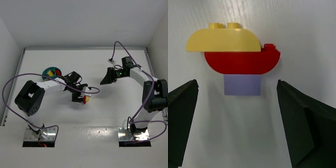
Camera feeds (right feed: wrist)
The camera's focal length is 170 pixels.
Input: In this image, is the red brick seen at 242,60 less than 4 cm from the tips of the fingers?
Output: Yes
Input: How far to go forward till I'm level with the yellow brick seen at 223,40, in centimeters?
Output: Approximately 2.5 cm
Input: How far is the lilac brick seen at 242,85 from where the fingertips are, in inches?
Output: Approximately 0.2 in
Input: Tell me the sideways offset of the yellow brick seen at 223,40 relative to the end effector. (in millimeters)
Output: Left 11 mm
